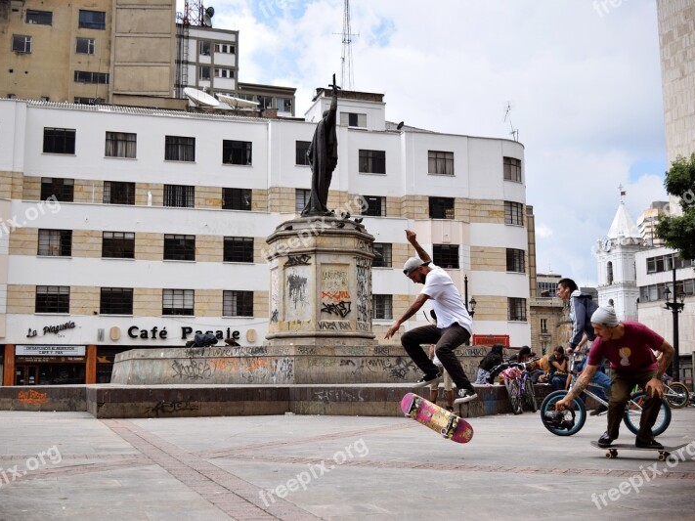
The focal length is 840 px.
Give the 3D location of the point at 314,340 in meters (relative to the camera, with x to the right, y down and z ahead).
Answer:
(-0.78, 1.89, 19.85)

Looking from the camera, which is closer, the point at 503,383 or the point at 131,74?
the point at 503,383

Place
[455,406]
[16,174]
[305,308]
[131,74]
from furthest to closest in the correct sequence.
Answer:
[131,74]
[16,174]
[305,308]
[455,406]

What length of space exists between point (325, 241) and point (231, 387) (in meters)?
5.45

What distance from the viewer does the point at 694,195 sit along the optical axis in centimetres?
3704

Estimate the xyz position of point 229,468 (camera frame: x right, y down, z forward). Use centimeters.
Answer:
(-109, 193, 779)

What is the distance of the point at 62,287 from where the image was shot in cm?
4462

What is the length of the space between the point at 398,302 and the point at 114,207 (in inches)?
663

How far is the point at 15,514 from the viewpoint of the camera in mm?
5481

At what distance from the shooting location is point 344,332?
66.0 feet

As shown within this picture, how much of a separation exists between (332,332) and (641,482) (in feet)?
43.7

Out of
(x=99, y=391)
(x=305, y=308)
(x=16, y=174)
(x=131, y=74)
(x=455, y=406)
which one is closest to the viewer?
(x=455, y=406)

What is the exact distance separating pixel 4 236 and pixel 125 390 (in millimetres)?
31778

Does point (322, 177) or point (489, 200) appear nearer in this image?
point (322, 177)

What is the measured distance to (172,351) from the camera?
837 inches

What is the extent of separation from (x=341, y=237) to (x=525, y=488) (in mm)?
13972

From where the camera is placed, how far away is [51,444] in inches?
402

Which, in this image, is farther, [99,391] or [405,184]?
[405,184]

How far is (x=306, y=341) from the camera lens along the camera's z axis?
19.9 meters

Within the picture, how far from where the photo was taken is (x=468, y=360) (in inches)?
872

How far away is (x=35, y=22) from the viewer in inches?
2466

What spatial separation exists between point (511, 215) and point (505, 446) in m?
44.3

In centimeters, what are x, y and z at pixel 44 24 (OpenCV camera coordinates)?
(-2275, -1769, 6309)
